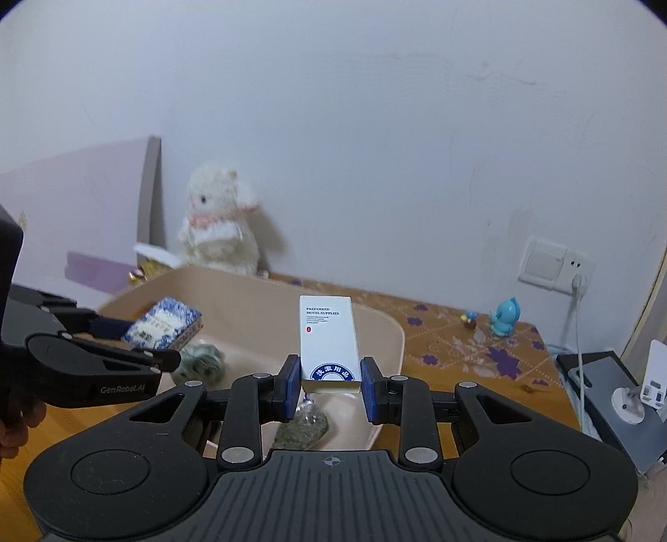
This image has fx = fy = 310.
What does the white box at pixel (329,352) measure across? In centimetres, please.

approx. 2.7 cm

Need depth of the white box at pixel (329,352) from the camera. In centimetres, please.

approx. 14.5 cm

